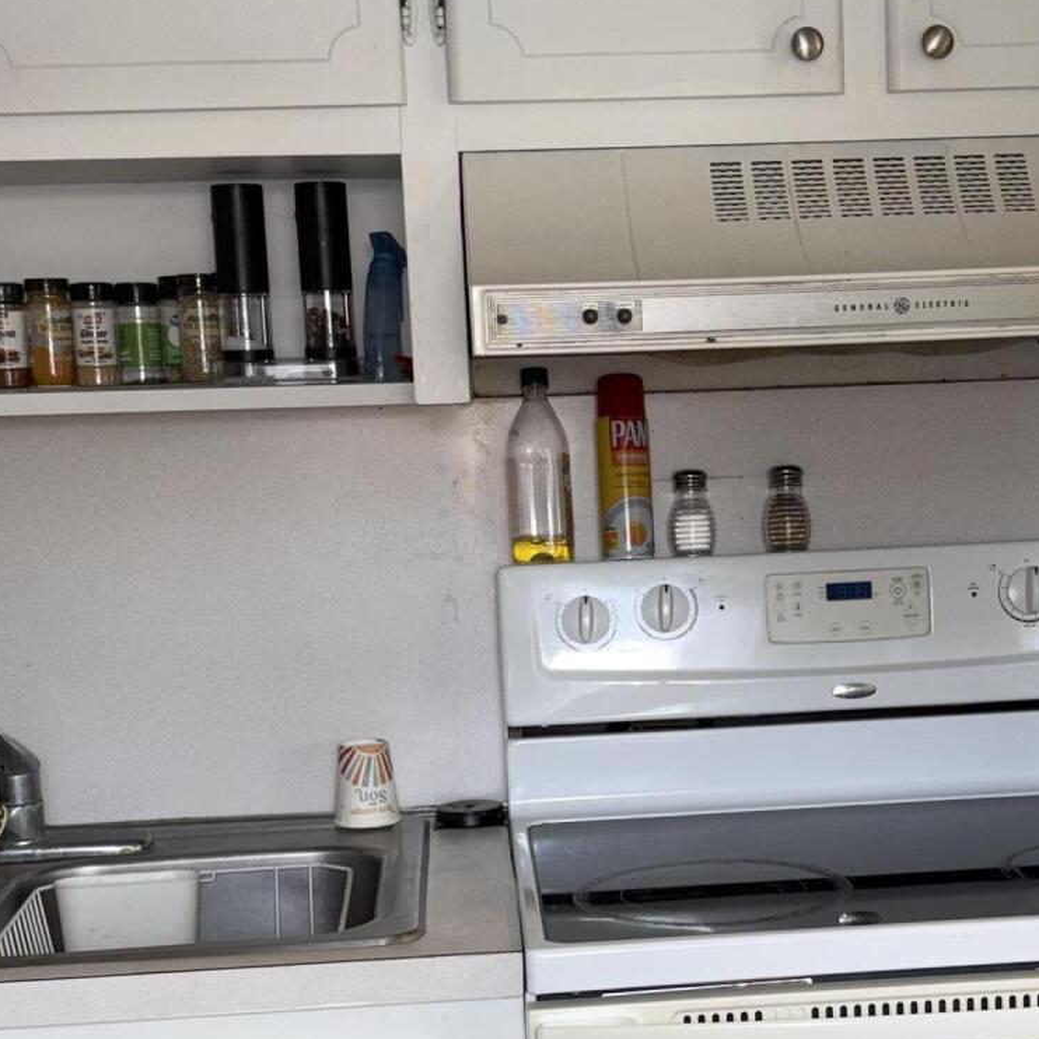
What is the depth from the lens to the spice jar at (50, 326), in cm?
211.0
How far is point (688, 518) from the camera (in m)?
2.264
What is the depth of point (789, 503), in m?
2.272
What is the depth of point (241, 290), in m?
2.054
